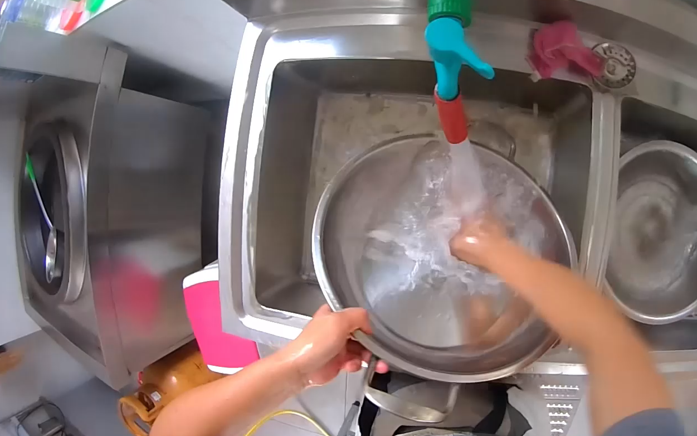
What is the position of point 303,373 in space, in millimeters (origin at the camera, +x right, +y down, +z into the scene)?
(-48, 147, 304)

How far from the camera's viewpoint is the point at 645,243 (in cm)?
50.7

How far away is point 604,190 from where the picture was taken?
39.0cm

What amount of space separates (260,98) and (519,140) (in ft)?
1.561

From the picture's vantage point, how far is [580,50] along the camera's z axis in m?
0.351

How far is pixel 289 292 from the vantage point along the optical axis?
562 mm

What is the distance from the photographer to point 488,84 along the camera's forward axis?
57.1 cm

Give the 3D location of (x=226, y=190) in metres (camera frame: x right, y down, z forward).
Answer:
(-0.208, -0.047, 0.551)

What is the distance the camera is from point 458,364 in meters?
0.374

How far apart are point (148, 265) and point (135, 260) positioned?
0.160ft

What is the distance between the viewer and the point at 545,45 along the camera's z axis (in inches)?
14.49

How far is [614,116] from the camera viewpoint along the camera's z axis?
372mm

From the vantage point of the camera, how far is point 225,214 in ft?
1.816

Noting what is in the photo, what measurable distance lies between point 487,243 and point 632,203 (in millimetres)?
403

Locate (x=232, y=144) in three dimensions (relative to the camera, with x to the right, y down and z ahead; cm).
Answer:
(-19.8, -12.2, 54.4)
